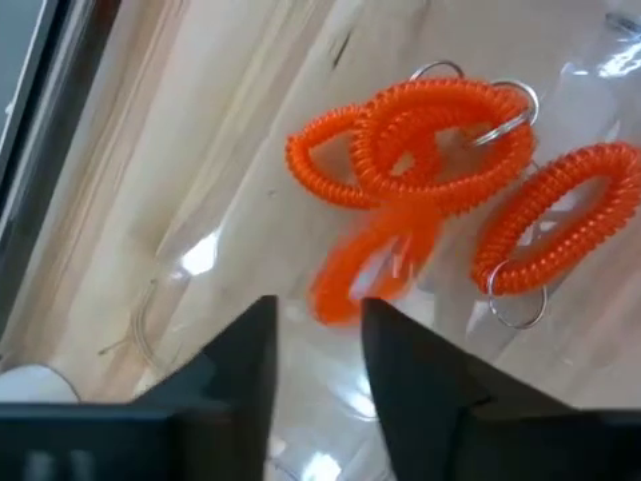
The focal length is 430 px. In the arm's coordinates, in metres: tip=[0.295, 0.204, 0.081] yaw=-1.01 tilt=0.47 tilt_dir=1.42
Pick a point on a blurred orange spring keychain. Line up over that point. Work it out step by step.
Blurred orange spring keychain: pixel (371, 267)
Where the gripper would land: (372, 286)
Gap right in the image ≈ -0.001 m
Gap up in the image ≈ 0.008 m
Image right, in the arm's axes = (cos(yaw), sin(yaw)) = (cos(-1.01), sin(-1.01)) = (0.532, -0.847)
Image up, in the arm's axes = (-sin(yaw), cos(yaw)) = (0.847, 0.532)
Move = gap right * image right + gap up * image up = -0.001 * (0.532, -0.847) + 0.008 * (0.847, 0.532) = (0.006, 0.005) m
New position = tip + move = (0.295, 0.204) + (0.006, 0.005) = (0.301, 0.209) m
Length of the move = sqrt(0.006^2 + 0.005^2) = 0.008 m
Lined up to begin with (within 0.02 m)? 0.008 < 0.02, so yes
